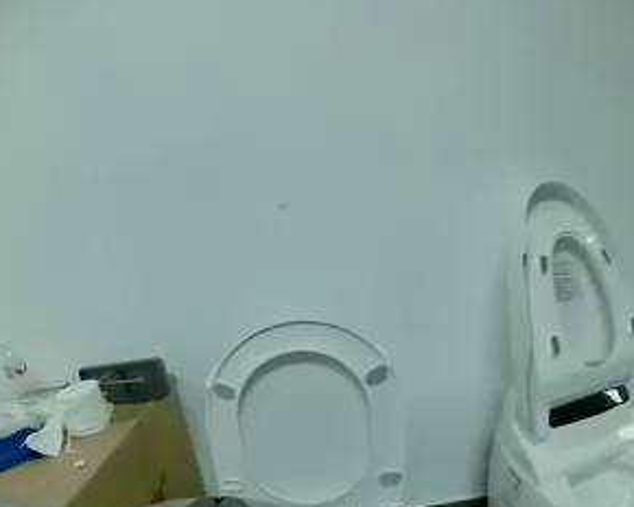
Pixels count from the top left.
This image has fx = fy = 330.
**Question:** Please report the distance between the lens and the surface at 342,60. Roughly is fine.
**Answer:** 34 in

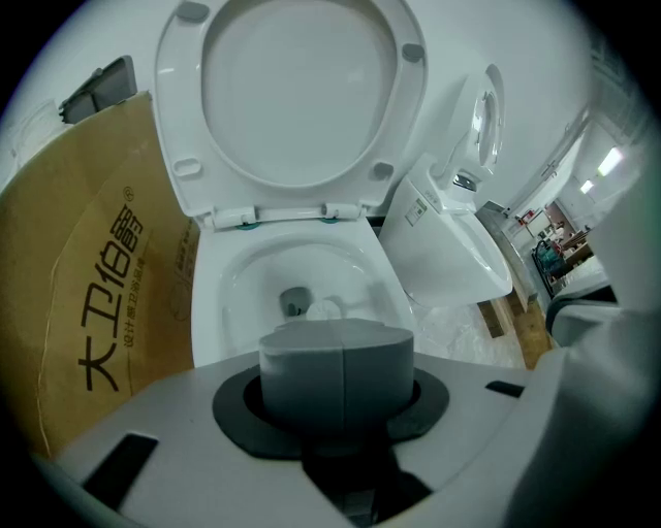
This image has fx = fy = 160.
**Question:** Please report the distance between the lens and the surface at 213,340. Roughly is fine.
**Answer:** 7 in

